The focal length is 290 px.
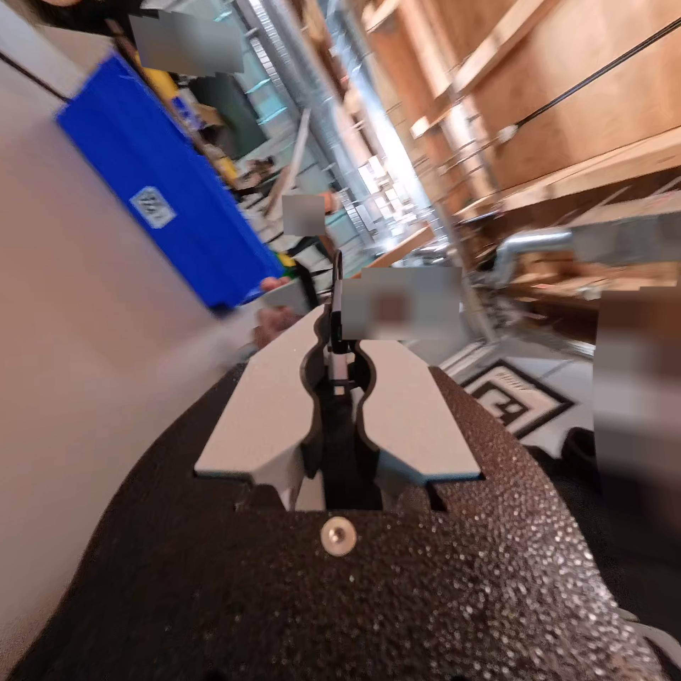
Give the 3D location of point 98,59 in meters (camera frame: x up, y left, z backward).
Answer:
(2.263, 1.951, -2.303)

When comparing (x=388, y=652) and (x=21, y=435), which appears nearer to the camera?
(x=388, y=652)

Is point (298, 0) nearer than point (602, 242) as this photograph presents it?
No

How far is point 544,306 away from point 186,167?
418.9 cm

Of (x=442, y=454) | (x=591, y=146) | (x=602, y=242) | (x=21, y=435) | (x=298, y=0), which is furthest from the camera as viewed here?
(x=298, y=0)

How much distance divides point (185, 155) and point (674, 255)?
2.449m

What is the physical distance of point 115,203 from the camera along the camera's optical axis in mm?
337

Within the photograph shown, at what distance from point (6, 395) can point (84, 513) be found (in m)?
0.063

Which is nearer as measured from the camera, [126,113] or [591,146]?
[126,113]

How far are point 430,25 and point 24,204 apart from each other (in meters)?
4.253

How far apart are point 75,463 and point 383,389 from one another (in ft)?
0.502

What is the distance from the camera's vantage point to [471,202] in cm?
410.2

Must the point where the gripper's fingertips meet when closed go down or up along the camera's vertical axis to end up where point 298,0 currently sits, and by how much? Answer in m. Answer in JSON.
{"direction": "up", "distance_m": 5.561}

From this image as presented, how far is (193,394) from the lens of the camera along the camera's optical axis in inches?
9.80

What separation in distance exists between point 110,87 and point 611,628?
51.6 centimetres

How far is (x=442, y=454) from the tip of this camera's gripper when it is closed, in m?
0.097

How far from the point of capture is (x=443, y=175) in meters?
4.016

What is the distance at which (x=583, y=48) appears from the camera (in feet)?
6.854

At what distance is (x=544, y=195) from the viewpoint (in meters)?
2.647

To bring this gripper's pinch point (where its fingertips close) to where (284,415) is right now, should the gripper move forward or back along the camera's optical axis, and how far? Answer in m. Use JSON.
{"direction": "back", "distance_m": 0.075}

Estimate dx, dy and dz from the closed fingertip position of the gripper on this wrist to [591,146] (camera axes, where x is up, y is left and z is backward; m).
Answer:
(1.622, -2.116, -2.260)

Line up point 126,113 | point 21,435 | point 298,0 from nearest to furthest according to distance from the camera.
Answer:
point 21,435
point 126,113
point 298,0

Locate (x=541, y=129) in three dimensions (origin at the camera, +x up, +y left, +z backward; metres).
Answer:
(1.994, -1.897, -2.703)

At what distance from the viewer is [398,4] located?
10.762 ft

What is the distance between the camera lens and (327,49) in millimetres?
4895

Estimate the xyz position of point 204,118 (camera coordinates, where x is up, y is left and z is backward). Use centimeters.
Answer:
(232.0, 142.6, -298.8)

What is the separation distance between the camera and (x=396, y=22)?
3.449m
